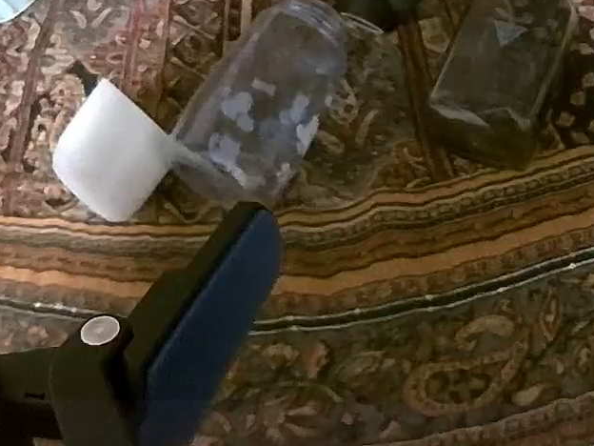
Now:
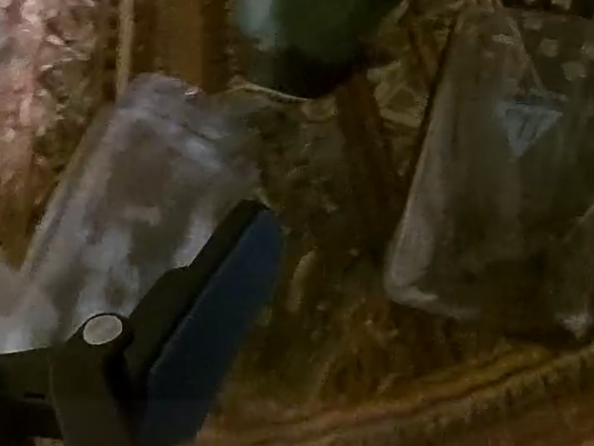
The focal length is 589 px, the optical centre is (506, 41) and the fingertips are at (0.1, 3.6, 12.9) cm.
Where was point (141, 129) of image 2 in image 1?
[291, 21]
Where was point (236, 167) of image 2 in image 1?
[342, 53]
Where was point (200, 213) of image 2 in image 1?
[303, 92]
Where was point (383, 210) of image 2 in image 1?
[420, 92]
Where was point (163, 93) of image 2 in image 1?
[303, 2]
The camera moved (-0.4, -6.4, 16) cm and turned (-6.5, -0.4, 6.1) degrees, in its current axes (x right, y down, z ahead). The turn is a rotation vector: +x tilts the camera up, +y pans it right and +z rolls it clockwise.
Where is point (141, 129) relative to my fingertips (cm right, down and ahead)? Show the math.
In image 1: (291, 21)
Lens distortion: too large to triangulate
Depth ≈ 16.4 cm
Right of the camera ≈ -11.9 cm
Down from the camera ≈ 2.9 cm
From the fingertips = (right, down, depth) − fingertips = (-11.9, 2.9, 16.4) − (0.1, 3.6, 12.9) = (-12.0, -0.7, 3.5) cm
If I closed now, would that point be between the fingertips? no
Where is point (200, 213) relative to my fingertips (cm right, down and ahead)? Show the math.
In image 1: (303, 92)
Lens distortion: too large to triangulate
Depth ≈ 16.4 cm
Right of the camera ≈ -9.8 cm
Down from the camera ≈ 5.5 cm
From the fingertips = (right, down, depth) − fingertips = (-9.8, 5.5, 16.4) − (0.1, 3.6, 12.9) = (-9.9, 1.9, 3.5) cm
If I closed now, would that point be between the fingertips? no
